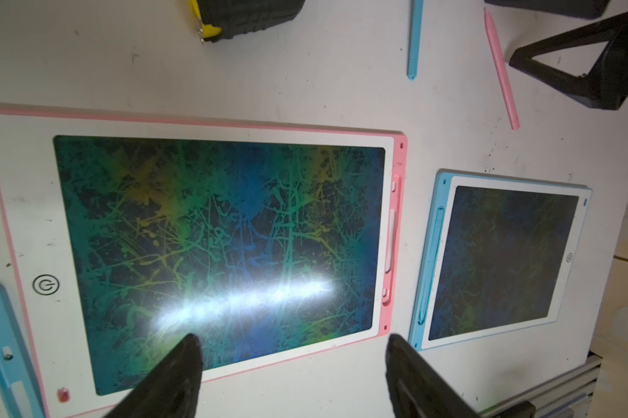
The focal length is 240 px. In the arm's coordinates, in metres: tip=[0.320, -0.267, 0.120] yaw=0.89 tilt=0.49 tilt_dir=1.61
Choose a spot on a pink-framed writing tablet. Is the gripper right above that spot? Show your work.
Pink-framed writing tablet: at (212, 239)
Where the gripper would land: (245, 259)
Error right in the picture ≈ -0.024 m
Error up in the picture ≈ 0.017 m
Picture right, in the arm's axes = (cos(yaw), sin(yaw)) = (cos(0.89), sin(0.89)) = (0.629, 0.777)
Picture up, in the arm's axes = (-sin(yaw), cos(yaw)) = (-0.777, 0.629)
Move = error right × picture right + error up × picture up = -0.024 × (0.629, 0.777) + 0.017 × (-0.777, 0.629) = (-0.028, -0.008) m
Target = tip + move = (0.320, -0.267) + (-0.028, -0.008) = (0.292, -0.275) m
Length of the move = √((-0.028)² + (-0.008)²) = 0.029 m
Lined up (within 0.02 m)? 0.029 ≥ 0.02, so no
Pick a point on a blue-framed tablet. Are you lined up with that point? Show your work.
Blue-framed tablet: at (500, 258)
Where the gripper would land: (245, 259)
Error right in the picture ≈ 0.309 m
Error up in the picture ≈ -0.034 m
Picture right, in the arm's axes = (cos(yaw), sin(yaw)) = (cos(0.89), sin(0.89)) = (0.629, 0.777)
Picture up, in the arm's axes = (-sin(yaw), cos(yaw)) = (-0.777, 0.629)
Move = error right × picture right + error up × picture up = 0.309 × (0.629, 0.777) + (-0.034) × (-0.777, 0.629) = (0.221, 0.219) m
Target = tip + move = (0.320, -0.267) + (0.221, 0.219) = (0.541, -0.048) m
Length of the move = √(0.221² + 0.219²) = 0.311 m
Lined up (within 0.02 m)? 0.311 ≥ 0.02, so no
